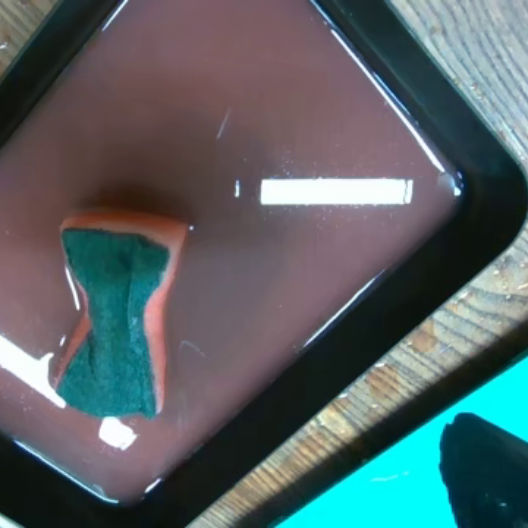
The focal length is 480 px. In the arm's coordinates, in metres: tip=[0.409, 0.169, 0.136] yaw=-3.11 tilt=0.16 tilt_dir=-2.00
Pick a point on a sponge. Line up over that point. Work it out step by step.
Sponge: at (121, 244)
Where the gripper would land: (191, 248)
Error right in the picture ≈ -0.030 m
Error up in the picture ≈ 0.010 m
Picture right, in the arm's axes = (cos(yaw), sin(yaw)) = (cos(-3.11), sin(-3.11)) = (-1.000, -0.032)
Picture up, in the arm's axes = (-sin(yaw), cos(yaw)) = (0.032, -1.000)
Move = error right × picture right + error up × picture up = -0.030 × (-1.000, -0.032) + 0.010 × (0.032, -1.000) = (0.030, -0.009) m
New position = tip + move = (0.409, 0.169) + (0.030, -0.009) = (0.439, 0.160) m
Length of the move = √(0.030² + (-0.009)²) = 0.031 m
Lined up already (within 0.02 m)? 0.031 ≥ 0.02, so no
